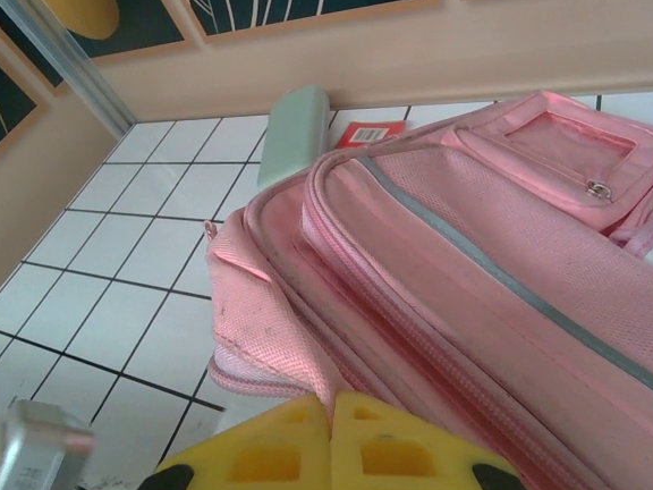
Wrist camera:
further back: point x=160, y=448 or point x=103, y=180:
point x=103, y=180
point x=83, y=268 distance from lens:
57.7 centimeters
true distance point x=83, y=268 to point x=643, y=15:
67.6 centimeters
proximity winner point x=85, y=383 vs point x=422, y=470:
point x=422, y=470
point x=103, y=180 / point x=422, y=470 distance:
74.2 centimeters
